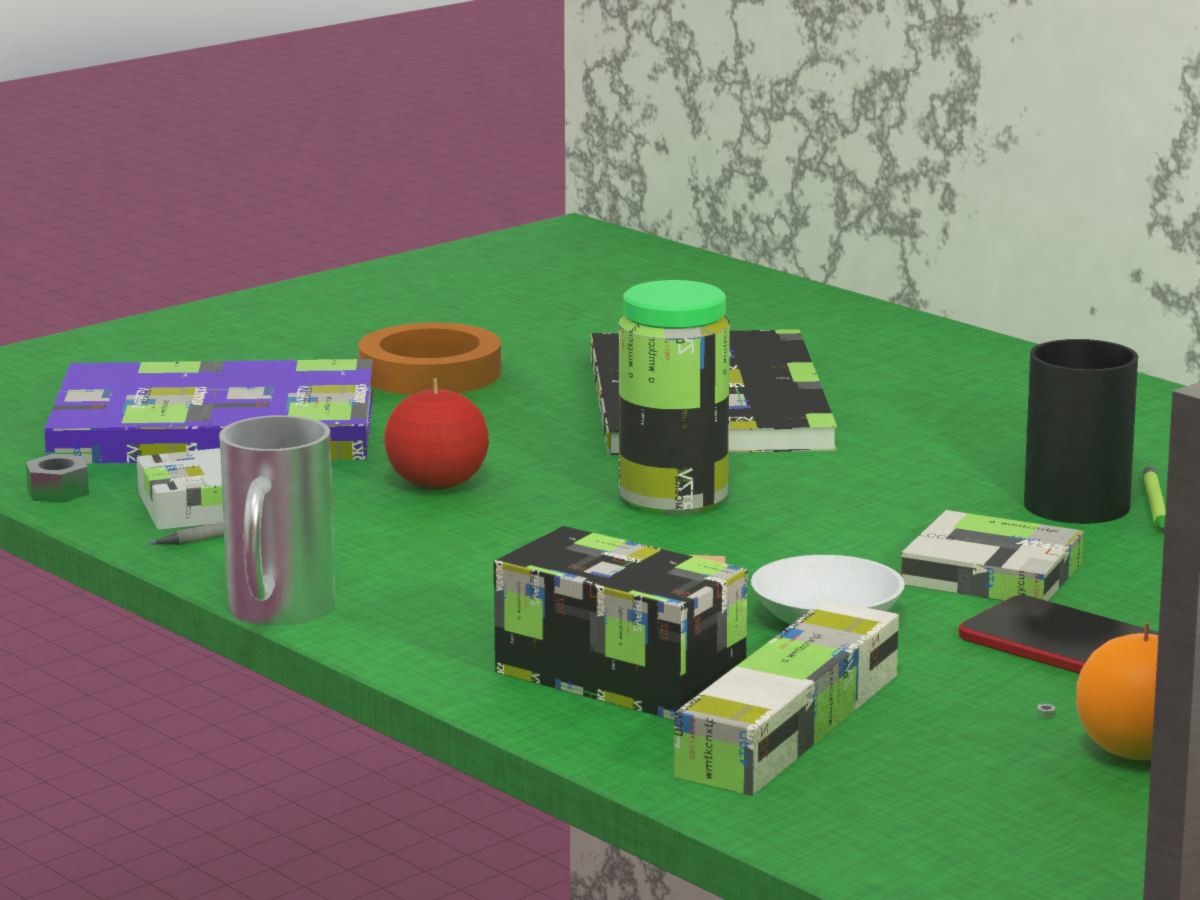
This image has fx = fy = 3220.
[request] Which one is deeper in the image, the book at (203, 404) or the box at (785, 697)?
[reply] book
[request] How far away does the nut at (57, 478) sit from the point where this was shot, in metres?
[reply] 2.16
[request] Need to know the nearer one: pixel (309, 500) or pixel (805, 395).
[reply] pixel (309, 500)
[request] Length of the straight line joining the nut at (57, 478) and the book at (203, 404), in metres?
[reply] 0.16
[request] What's the distance from my viewpoint to pixel (409, 732), in metres?
[reply] 1.86
[request] What is the true 3D distance from the box at (785, 697) to pixel (805, 395), in metres?
[reply] 0.60
